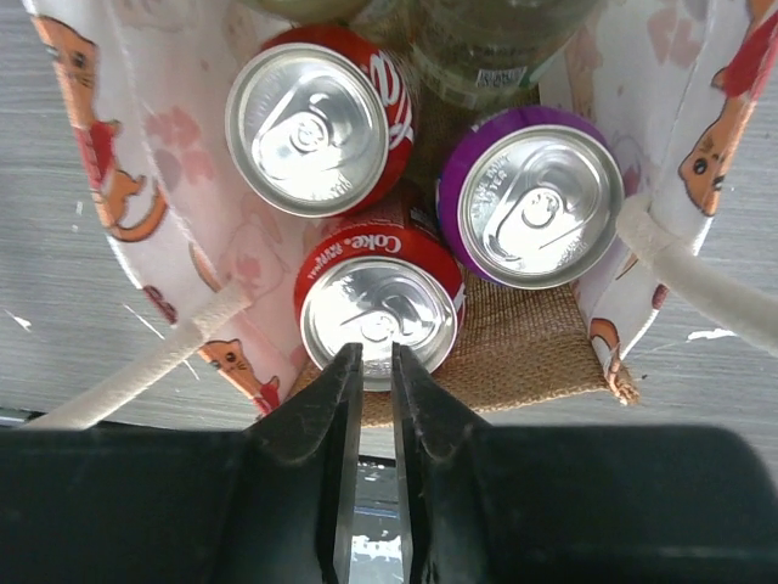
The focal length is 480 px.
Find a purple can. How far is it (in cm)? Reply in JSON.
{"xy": [530, 187], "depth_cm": 15.7}
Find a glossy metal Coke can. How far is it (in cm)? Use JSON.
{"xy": [320, 122], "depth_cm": 14.9}
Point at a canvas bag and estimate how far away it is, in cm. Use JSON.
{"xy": [644, 69], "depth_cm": 14.3}
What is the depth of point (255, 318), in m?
0.198
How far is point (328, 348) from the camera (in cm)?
17.0
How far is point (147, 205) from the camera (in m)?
0.166
